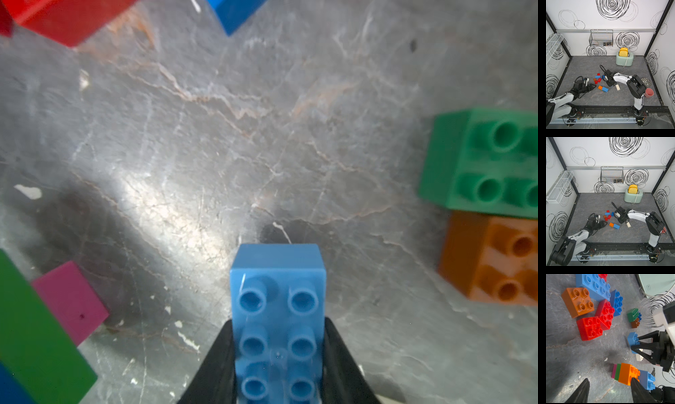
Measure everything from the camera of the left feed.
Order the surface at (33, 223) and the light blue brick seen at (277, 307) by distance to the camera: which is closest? light blue brick seen at (277, 307)
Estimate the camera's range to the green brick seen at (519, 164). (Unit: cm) 7.1
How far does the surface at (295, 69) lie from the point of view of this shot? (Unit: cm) 8.8
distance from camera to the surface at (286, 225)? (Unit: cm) 10.2
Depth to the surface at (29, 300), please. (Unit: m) 0.091
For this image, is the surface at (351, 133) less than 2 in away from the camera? No
